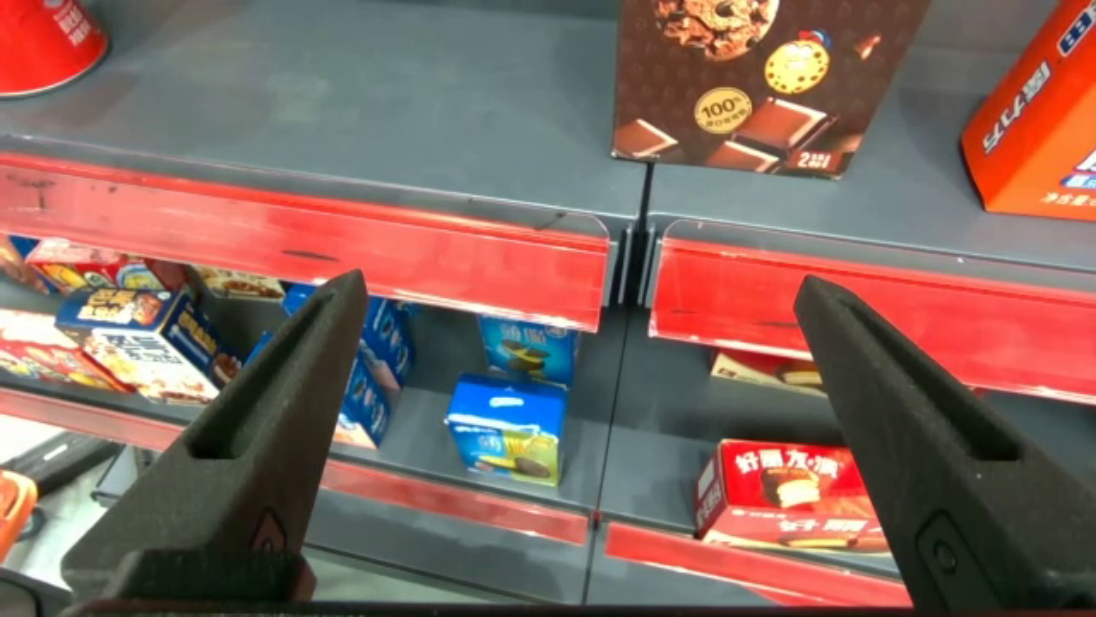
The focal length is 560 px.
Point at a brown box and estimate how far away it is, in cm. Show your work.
Position in the image: (756, 76)
Edges: (617, 89), (886, 89)
Size in pixels = 886 - 617 = 269 px
True size ~ 8.9 cm
Depth = focal length * true size / size in pixels = 560 * 8.9 / 269 = 18.5 cm
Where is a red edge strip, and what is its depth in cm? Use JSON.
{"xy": [797, 583], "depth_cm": 52.6}
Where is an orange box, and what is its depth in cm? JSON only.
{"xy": [1030, 136], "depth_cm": 18.3}
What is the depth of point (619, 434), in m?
0.588
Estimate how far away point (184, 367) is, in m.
0.558
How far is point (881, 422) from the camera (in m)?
0.093
